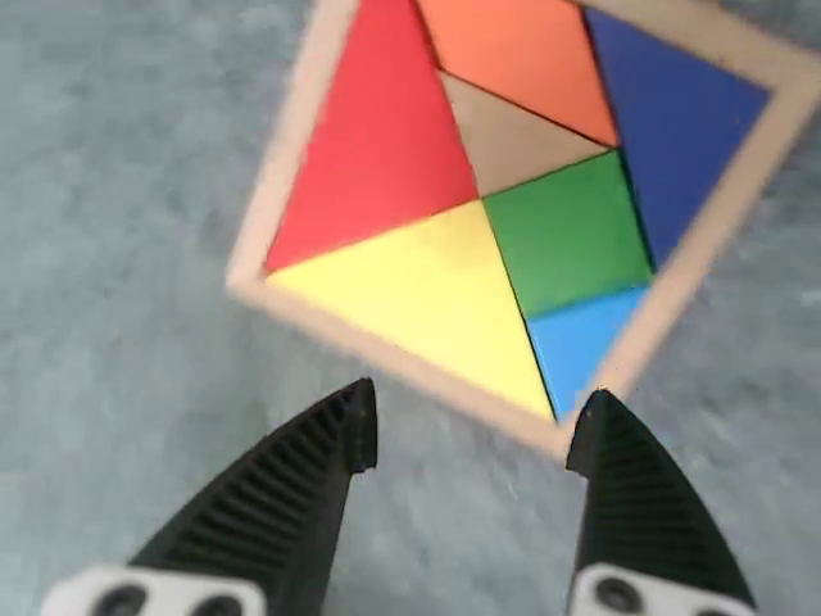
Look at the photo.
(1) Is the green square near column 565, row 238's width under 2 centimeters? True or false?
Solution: False
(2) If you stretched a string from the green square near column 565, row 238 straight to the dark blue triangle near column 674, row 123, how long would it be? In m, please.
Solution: 0.041 meters
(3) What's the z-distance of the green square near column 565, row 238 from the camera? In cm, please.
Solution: 17.2 centimeters
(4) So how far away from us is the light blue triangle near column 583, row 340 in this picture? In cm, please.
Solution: 17.8 centimeters
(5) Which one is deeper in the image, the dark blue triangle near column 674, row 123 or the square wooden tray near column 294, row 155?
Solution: The square wooden tray
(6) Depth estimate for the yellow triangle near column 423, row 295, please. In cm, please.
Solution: 19.0 centimeters
